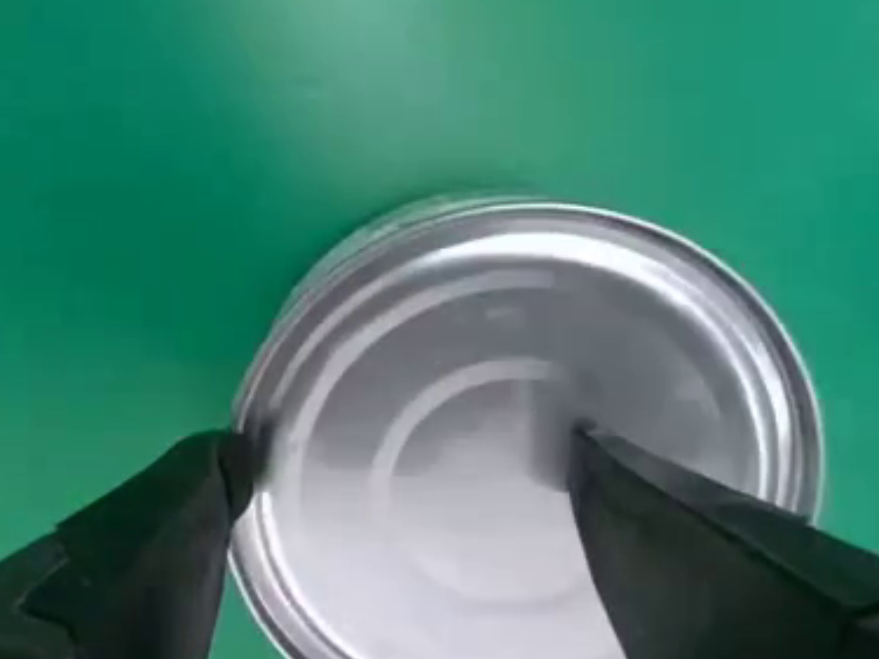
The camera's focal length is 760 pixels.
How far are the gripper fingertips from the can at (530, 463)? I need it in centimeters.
2.1 centimeters

